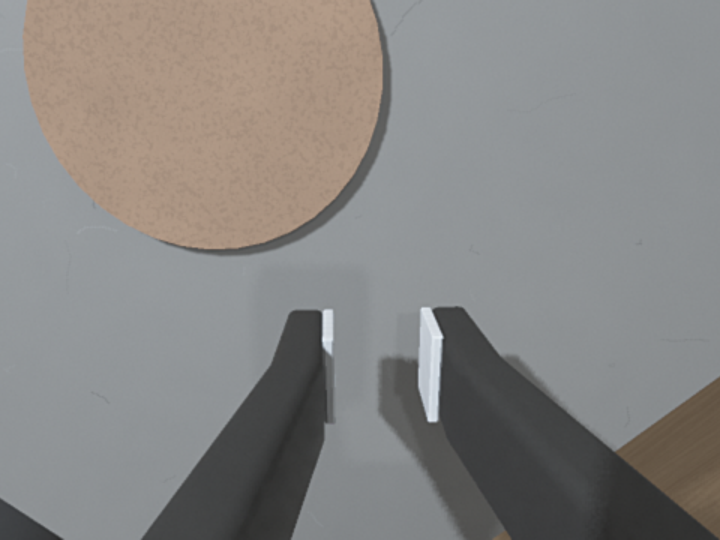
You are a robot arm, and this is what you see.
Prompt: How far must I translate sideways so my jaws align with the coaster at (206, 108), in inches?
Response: 1.8 inches left

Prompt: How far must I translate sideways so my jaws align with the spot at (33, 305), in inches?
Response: 4.1 inches left

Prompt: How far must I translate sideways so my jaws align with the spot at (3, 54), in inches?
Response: 3.9 inches left

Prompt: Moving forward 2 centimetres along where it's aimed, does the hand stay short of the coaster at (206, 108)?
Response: Yes

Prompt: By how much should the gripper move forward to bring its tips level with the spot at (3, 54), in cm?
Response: 3.4 centimetres

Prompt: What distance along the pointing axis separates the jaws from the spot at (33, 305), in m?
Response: 0.033 metres

